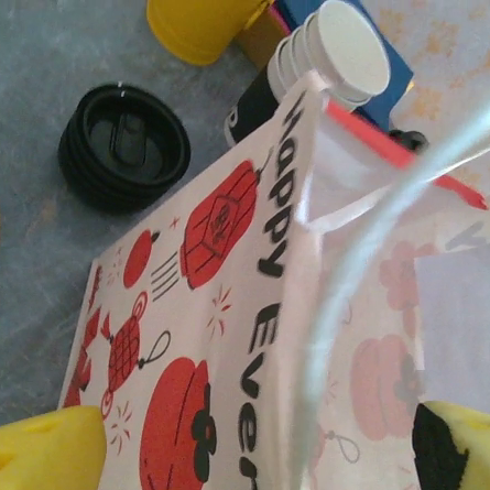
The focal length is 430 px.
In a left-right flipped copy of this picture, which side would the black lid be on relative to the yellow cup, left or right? right
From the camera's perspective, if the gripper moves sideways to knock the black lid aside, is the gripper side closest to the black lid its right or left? left
